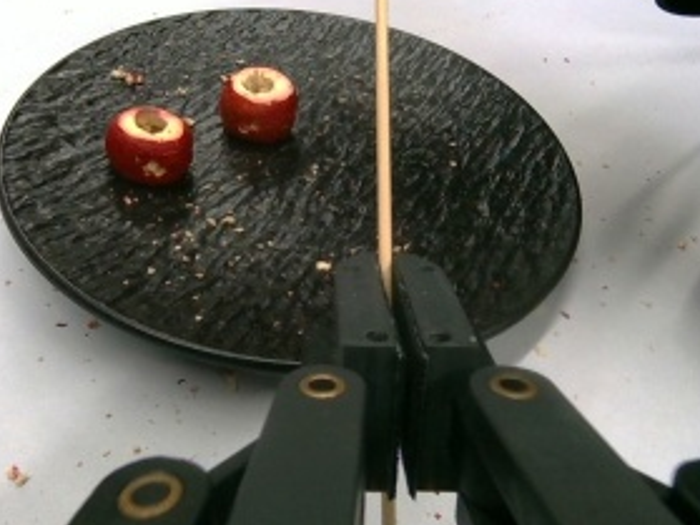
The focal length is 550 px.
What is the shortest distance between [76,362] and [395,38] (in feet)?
0.695

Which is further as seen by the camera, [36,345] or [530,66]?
[530,66]

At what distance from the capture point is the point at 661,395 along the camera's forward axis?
17.6 cm

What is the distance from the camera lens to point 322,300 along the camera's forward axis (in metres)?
0.163

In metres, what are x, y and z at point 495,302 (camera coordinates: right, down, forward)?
(0.043, 0.012, 0.164)

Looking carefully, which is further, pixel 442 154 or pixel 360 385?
pixel 442 154

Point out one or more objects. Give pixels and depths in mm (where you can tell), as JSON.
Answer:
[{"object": "plate", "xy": [460, 129], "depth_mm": 240}, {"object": "thin wooden skewer", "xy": [380, 119]}]

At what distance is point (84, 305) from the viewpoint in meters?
0.138

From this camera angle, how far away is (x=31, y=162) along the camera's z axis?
6.87 inches

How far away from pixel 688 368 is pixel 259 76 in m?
0.189

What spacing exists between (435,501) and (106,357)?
0.099 m

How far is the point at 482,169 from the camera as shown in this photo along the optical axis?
223mm

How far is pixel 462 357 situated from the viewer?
0.250 ft

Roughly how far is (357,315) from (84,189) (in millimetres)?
131

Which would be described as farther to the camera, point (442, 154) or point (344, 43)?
point (344, 43)

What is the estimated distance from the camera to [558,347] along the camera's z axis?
18.2 centimetres

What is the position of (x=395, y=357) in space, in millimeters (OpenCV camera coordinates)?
(6, 14, 78)

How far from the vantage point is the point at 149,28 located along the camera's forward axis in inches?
9.62
